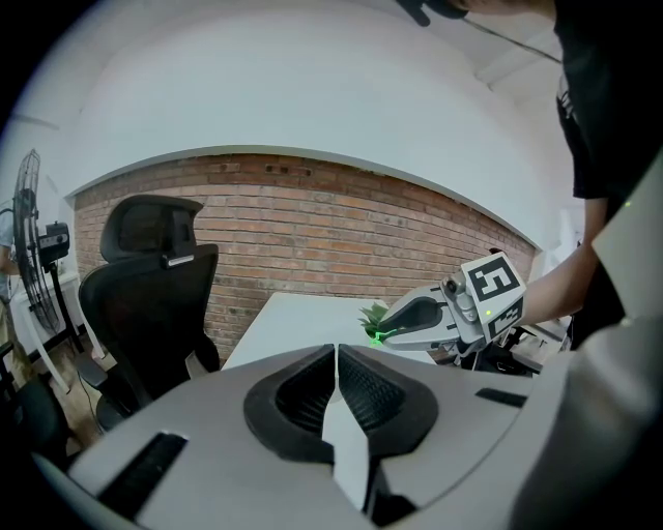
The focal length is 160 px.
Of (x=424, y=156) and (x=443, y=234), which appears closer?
(x=424, y=156)

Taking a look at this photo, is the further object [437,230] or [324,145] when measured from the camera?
[437,230]

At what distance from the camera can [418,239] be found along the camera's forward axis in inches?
34.84

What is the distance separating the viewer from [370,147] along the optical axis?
0.596 m

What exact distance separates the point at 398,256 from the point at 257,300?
849mm

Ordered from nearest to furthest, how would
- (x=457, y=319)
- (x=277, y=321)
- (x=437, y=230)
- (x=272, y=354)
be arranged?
(x=457, y=319) → (x=272, y=354) → (x=277, y=321) → (x=437, y=230)

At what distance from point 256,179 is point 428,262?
1.112 metres

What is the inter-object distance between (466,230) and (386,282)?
755 millimetres

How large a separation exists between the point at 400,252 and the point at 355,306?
16.56 inches

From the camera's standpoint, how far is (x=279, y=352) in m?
0.408

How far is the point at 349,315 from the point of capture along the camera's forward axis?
687 millimetres

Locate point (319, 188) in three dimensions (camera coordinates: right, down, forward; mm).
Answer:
(-71, -391, 736)

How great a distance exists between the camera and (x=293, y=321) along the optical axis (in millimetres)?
583

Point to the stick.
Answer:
(379, 333)

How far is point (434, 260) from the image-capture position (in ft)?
3.075

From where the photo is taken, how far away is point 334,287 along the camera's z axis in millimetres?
863

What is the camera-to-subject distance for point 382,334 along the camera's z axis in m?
0.209

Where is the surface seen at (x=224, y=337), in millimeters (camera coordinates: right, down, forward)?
(-697, 457, 829)
